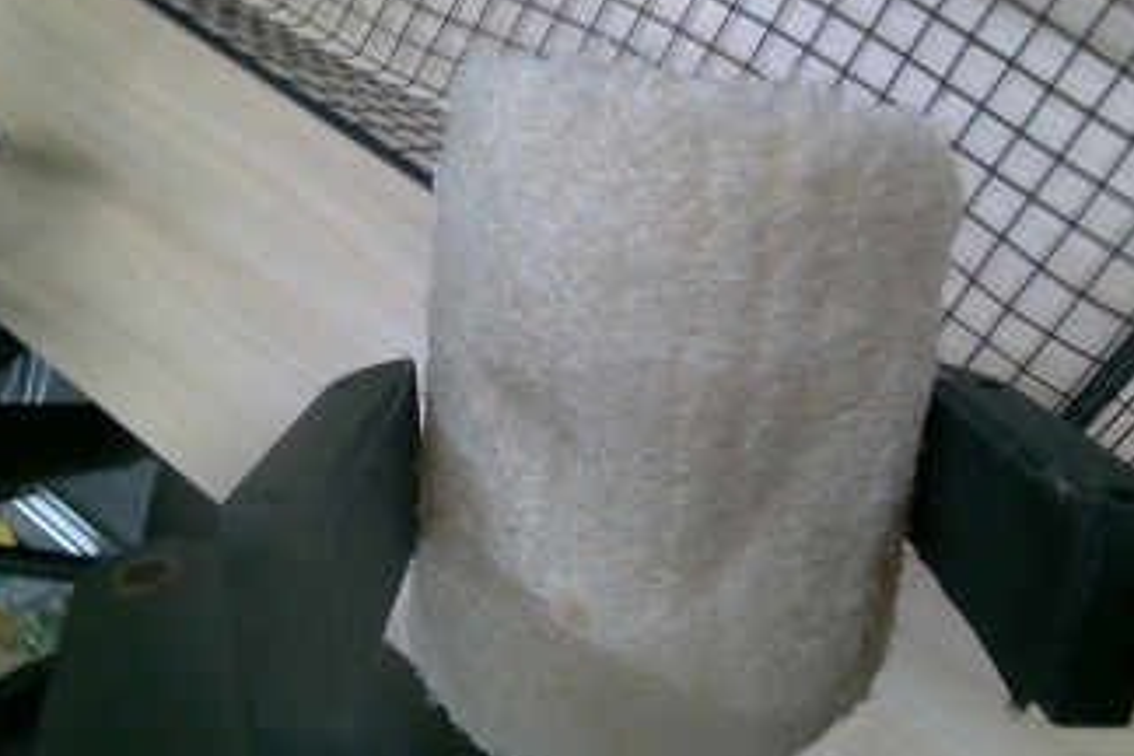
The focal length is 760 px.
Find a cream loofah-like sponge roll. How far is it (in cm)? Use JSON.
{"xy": [673, 404], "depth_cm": 7.1}
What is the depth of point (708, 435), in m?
0.072
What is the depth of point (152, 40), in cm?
31.7
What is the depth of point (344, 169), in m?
0.292
